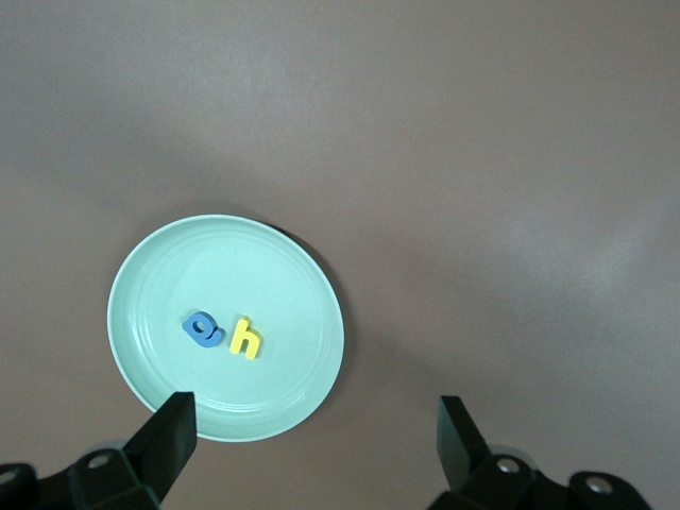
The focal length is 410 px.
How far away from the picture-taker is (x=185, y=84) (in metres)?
0.327

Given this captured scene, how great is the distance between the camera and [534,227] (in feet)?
1.100

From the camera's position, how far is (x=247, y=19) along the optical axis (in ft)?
1.033

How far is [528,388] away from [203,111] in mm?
365

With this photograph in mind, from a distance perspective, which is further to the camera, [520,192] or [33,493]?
[520,192]

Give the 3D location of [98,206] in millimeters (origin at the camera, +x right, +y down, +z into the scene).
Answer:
(-211, -46, 351)

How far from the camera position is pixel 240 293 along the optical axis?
35.5 centimetres

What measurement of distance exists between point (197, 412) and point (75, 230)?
19.4cm

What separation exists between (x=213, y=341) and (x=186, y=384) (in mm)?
54

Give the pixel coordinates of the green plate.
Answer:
[287, 287]

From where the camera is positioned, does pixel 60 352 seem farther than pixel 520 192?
Yes

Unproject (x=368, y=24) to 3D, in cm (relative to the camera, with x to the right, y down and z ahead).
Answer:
(1.9, -17.9, 31.1)

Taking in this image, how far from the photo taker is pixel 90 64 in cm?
32.8

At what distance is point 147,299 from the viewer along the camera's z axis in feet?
1.173

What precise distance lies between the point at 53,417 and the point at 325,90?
39.8 cm

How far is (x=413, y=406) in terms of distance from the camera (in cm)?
37.4

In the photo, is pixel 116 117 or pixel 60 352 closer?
pixel 116 117

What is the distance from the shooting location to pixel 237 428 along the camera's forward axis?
14.34 inches
